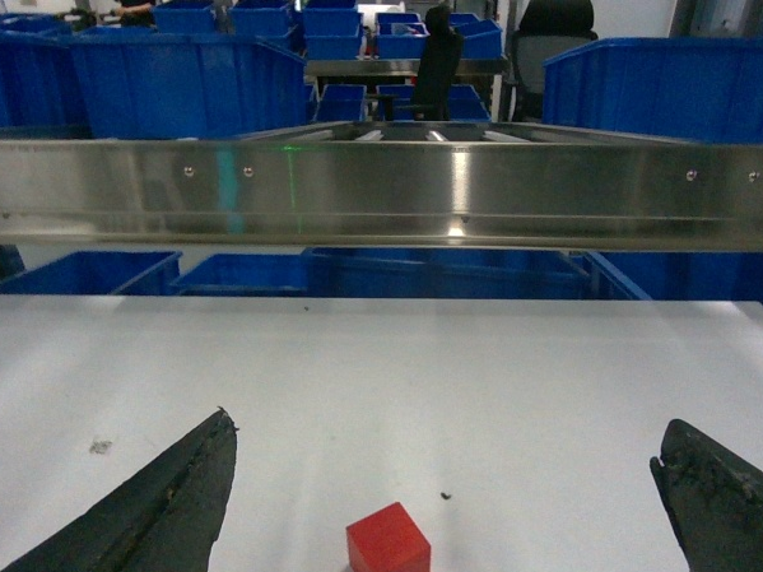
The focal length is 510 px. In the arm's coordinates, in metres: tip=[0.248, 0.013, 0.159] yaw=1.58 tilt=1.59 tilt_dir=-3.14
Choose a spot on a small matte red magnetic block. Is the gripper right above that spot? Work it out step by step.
Small matte red magnetic block: pixel (387, 553)
Where the gripper would land: below the image
Offset right in the image ≈ -0.016 m
Offset up in the image ≈ 0.097 m
Image right, in the arm's axes = (cos(yaw), sin(yaw)) = (cos(1.58), sin(1.58)) = (-0.009, 1.000)
Image up, in the arm's axes = (-sin(yaw), cos(yaw)) = (-1.000, -0.009)
Move = offset right × image right + offset up × image up = -0.016 × (-0.009, 1.000) + 0.097 × (-1.000, -0.009) = (-0.097, -0.017) m
Target = tip + move = (0.248, 0.013) + (-0.097, -0.017) = (0.151, -0.004) m
Distance to move = √((-0.097)² + (-0.017)²) = 0.098 m
Lined up (within 0.02 m)? 0.098 ≥ 0.02, so no
